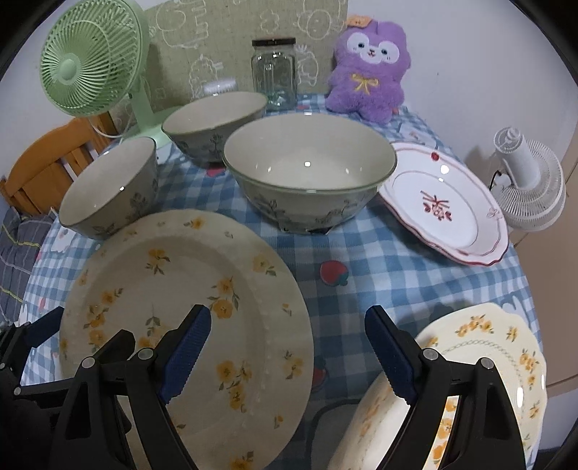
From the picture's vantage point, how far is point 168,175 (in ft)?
0.818

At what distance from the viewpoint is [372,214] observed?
0.657ft

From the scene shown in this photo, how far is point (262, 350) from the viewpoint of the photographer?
0.369 feet

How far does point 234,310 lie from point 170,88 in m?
0.489

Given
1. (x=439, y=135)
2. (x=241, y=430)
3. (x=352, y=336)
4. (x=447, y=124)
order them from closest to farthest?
1. (x=241, y=430)
2. (x=352, y=336)
3. (x=447, y=124)
4. (x=439, y=135)

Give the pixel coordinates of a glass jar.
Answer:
(274, 72)

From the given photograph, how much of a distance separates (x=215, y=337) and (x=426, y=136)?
404mm

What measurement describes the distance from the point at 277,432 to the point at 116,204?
0.189 m

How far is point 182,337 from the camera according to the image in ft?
0.265

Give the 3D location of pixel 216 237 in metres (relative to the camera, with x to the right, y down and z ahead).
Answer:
(-0.050, -0.008, 0.150)

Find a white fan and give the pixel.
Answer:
(531,184)

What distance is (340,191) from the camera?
0.111 m

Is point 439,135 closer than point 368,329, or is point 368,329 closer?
point 368,329

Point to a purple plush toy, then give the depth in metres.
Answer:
(368,64), 0.249 metres

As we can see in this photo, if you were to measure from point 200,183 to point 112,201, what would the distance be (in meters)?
0.115

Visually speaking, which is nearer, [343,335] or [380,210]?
[343,335]

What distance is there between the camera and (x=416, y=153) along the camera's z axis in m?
0.225

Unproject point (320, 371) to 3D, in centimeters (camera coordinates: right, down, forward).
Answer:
(2.2, 8.0, 12.9)

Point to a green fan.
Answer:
(90, 61)

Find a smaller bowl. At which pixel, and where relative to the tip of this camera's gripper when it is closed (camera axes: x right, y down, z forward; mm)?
(108, 188), offset (-210, -106, 60)

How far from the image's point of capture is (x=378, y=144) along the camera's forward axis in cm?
15.2

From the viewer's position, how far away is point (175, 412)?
0.341 feet

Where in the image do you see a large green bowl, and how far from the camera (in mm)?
[310,170], 191 mm
